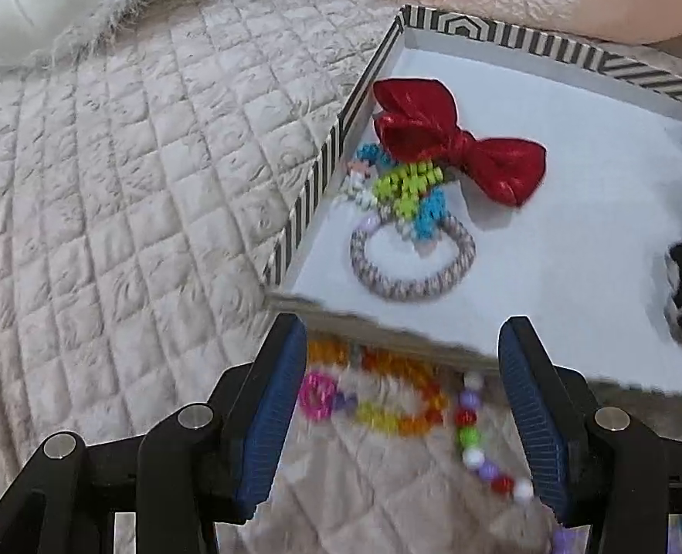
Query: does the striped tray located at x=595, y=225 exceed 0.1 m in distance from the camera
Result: yes
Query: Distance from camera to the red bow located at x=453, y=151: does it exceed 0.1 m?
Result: yes
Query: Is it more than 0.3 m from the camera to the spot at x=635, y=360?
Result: no
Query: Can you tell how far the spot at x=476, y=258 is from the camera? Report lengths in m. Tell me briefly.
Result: Around 0.233 m.
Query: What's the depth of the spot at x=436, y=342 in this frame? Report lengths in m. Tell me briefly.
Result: Approximately 0.179 m.
